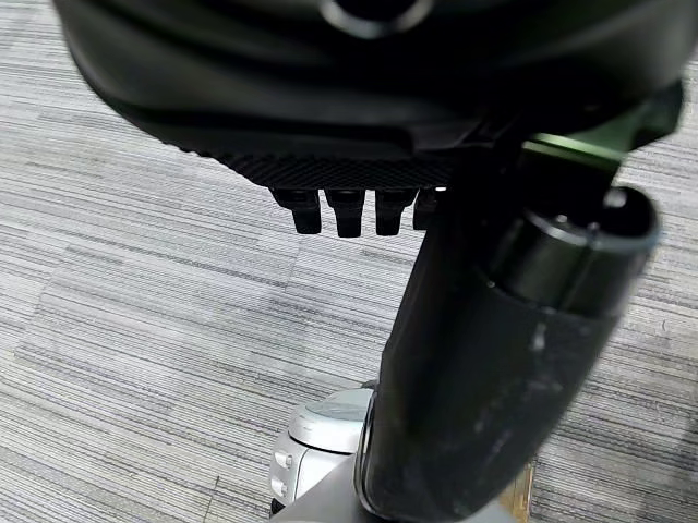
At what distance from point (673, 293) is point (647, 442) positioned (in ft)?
0.848

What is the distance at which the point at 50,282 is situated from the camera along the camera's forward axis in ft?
2.223

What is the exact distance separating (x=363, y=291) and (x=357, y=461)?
20.80 inches

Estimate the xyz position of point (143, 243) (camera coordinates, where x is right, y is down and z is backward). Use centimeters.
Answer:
(-46.7, -6.2, -68.8)

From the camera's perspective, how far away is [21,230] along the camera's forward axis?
28.25 inches

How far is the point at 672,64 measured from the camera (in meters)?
0.041

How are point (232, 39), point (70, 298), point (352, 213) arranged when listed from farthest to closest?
point (70, 298)
point (352, 213)
point (232, 39)

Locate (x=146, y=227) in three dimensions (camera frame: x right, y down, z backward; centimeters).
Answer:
(-46.7, -9.7, -69.8)

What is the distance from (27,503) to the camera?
55.5 cm

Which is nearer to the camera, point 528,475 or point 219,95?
point 219,95

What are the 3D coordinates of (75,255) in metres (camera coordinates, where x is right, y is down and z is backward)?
(-0.614, -0.037, -0.692)

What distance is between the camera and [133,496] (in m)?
0.551

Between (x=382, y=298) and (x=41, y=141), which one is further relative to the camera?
(x=41, y=141)

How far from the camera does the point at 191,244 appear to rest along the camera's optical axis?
0.679 m

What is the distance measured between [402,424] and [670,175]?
85.9 cm

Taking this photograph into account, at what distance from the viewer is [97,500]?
55.2 cm

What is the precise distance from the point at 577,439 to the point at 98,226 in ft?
3.266

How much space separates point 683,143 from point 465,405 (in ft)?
3.036

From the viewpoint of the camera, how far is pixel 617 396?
1.768ft

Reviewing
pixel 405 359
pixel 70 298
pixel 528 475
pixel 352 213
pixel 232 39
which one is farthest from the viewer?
pixel 70 298

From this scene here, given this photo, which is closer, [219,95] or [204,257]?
[219,95]

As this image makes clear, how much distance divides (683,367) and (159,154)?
109.9cm

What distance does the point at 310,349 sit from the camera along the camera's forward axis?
599mm
